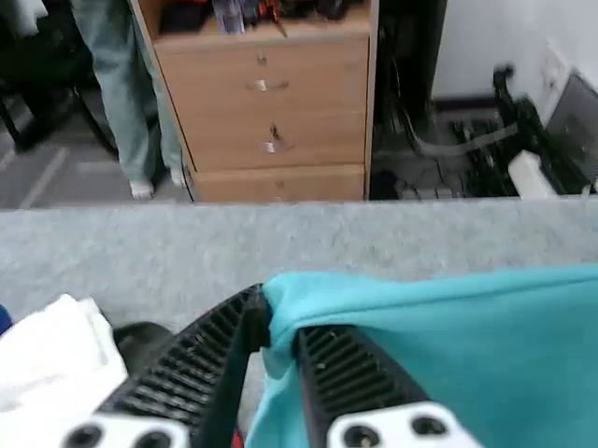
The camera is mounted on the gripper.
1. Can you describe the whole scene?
A gripper with black ribbed fingers pinches a turquoise cloth above a grey surface, with a crumpled white cloth at the left. Beyond the surface are a wooden drawer unit, the legs of a person in loose greyish-green trousers, and some dark equipment and cables on the floor.
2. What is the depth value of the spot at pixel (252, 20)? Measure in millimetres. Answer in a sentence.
The spot at pixel (252, 20) appears at a camera distance of 1064mm.
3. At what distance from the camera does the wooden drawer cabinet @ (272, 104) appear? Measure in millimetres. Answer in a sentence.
The wooden drawer cabinet @ (272, 104) sits 1116mm from the camera.
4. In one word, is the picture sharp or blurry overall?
Blurry
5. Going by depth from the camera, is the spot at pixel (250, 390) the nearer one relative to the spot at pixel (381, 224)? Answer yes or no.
Yes.
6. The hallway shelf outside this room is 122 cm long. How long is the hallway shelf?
The hallway shelf is 122 cm long.
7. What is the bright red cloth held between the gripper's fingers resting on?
The cloth is turquoise, not red; it's over a grey surface.
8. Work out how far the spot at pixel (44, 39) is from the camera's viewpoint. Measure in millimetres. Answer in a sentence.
Looking through the camera, the spot at pixel (44, 39) is about 1668mm away.
